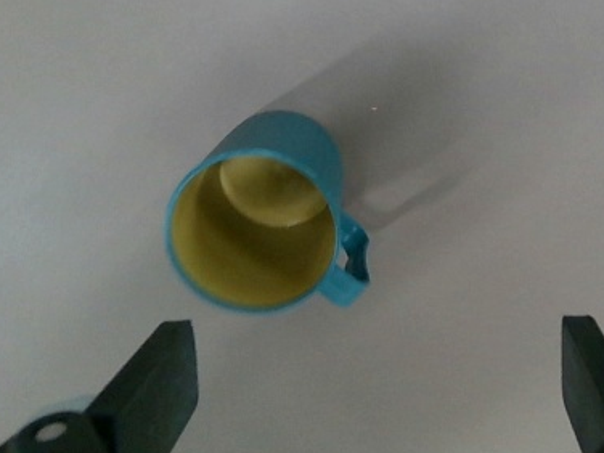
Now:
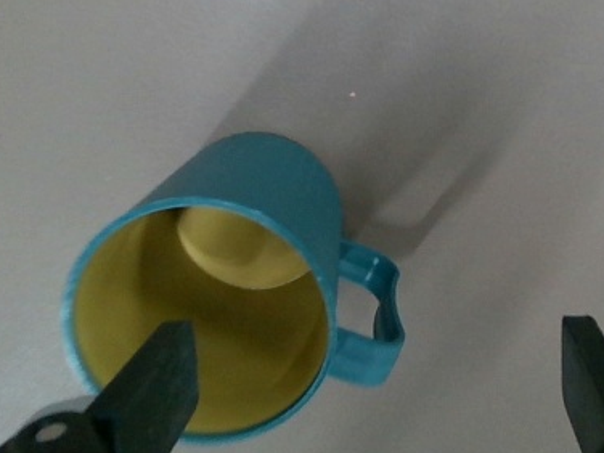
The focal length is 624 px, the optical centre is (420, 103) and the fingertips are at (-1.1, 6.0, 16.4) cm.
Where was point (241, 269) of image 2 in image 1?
[268, 210]
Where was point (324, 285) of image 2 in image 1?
[335, 219]
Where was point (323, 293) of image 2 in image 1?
[334, 223]
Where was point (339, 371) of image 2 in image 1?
[323, 290]
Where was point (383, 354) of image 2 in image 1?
[355, 286]
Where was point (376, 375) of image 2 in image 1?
[346, 299]
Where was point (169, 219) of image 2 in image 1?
[223, 171]
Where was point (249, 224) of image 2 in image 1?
[288, 170]
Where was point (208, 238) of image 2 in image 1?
[250, 185]
